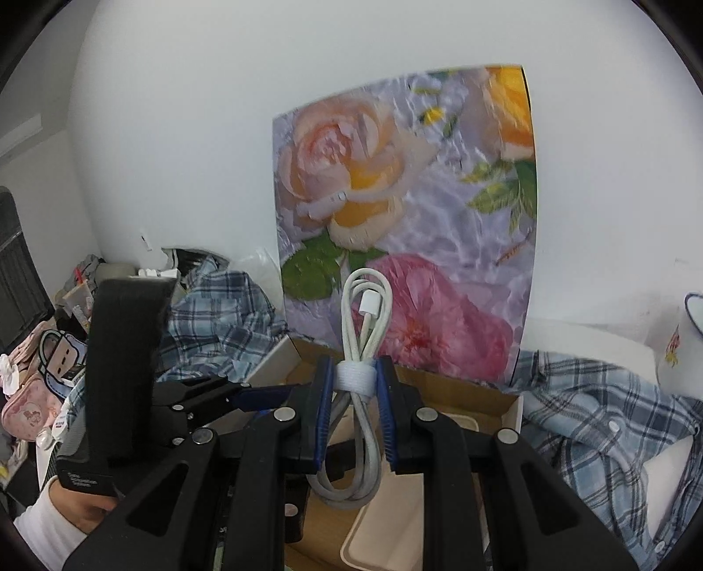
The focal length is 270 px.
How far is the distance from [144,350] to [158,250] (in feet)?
3.08

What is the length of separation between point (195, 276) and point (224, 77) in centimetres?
38.7

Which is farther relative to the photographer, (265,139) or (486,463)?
(265,139)

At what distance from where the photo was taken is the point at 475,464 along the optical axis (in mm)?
62

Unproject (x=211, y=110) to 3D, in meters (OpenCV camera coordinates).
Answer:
(-0.249, -0.327, 0.354)

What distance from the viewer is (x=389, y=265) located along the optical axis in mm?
261

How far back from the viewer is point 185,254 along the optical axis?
0.53 meters

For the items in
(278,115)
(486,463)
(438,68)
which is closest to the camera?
(486,463)

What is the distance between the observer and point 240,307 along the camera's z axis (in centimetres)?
39.0

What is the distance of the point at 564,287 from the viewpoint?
10.04 inches

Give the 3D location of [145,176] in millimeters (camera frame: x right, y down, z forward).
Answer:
(-619, -353, 584)

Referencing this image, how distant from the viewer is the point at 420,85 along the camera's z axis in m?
0.18

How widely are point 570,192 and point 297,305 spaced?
0.36 m

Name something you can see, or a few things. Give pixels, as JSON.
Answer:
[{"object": "coiled white cable", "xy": [363, 334]}]

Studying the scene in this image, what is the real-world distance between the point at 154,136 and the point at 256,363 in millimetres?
642

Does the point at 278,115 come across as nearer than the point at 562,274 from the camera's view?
No

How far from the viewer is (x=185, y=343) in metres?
0.36

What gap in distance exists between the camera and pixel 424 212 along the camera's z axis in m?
0.23
